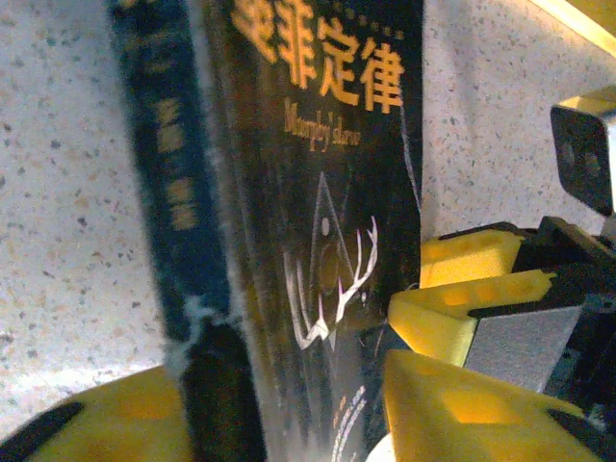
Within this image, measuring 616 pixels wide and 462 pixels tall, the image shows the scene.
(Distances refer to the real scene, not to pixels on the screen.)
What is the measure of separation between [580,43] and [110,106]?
29.2 cm

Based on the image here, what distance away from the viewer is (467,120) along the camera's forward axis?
0.21m

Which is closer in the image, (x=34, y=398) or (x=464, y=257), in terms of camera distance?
(x=34, y=398)

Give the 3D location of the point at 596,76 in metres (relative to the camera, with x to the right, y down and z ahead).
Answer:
(0.205, -0.109, 0.264)

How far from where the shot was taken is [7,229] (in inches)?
4.69

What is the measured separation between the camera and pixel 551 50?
0.24 metres

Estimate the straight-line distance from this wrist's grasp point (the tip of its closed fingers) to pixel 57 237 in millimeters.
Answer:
98

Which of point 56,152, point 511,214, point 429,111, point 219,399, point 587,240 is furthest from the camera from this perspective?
point 511,214

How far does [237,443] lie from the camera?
63mm

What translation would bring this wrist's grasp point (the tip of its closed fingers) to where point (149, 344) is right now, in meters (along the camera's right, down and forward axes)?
(-0.063, 0.010, 0.052)

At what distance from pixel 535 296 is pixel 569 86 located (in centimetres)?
19.0

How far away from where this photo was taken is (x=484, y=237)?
0.597ft

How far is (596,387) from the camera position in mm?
143

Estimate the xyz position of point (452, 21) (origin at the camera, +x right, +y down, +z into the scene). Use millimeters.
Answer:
(76, -110, 195)

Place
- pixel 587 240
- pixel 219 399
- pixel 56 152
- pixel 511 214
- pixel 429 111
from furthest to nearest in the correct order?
1. pixel 511 214
2. pixel 429 111
3. pixel 587 240
4. pixel 56 152
5. pixel 219 399

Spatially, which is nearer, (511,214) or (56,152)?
(56,152)

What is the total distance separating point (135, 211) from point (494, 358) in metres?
0.14

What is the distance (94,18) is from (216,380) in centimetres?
12.5

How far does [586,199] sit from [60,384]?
0.22m

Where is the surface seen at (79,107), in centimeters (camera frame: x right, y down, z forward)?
(-7.6, -4.1, 12.4)

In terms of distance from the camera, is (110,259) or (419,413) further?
(110,259)

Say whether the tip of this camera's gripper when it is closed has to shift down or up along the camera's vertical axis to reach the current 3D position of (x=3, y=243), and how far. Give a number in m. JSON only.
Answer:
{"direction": "up", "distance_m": 0.030}

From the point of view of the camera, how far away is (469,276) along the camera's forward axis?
0.592ft

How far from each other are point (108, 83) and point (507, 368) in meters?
0.18

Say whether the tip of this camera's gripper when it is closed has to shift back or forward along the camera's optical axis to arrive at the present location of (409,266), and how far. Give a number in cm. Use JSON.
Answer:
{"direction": "forward", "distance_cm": 8.3}

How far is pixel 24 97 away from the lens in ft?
0.38

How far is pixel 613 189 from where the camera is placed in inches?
5.44
